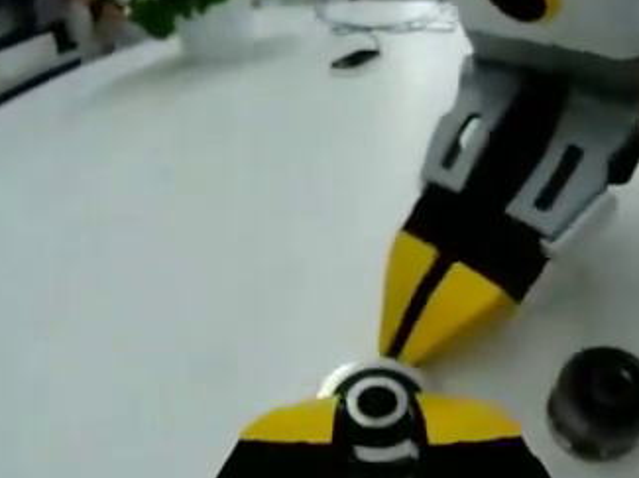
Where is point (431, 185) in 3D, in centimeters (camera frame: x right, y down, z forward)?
(4.3, -2.0, 15.7)

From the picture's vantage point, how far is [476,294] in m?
0.128

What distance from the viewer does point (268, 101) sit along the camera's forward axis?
454 mm

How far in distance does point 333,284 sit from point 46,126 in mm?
547

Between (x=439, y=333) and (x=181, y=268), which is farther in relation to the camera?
(x=181, y=268)

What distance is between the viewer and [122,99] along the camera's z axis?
556mm

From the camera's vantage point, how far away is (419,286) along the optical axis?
145 millimetres

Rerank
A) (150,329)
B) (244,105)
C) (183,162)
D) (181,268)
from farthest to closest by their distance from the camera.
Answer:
(244,105) > (183,162) > (181,268) > (150,329)

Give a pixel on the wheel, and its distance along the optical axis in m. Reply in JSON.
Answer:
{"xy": [376, 404], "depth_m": 0.129}

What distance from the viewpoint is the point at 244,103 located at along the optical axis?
1.490ft

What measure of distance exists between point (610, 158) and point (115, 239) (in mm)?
271

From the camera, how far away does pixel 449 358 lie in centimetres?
15.8

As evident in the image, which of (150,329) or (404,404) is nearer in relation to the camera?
(404,404)

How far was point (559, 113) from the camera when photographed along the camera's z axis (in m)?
0.132

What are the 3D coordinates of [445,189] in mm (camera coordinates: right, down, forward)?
(47, -18, 152)

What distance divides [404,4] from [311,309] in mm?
1477

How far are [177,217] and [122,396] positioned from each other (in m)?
0.138

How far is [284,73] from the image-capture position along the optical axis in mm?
551
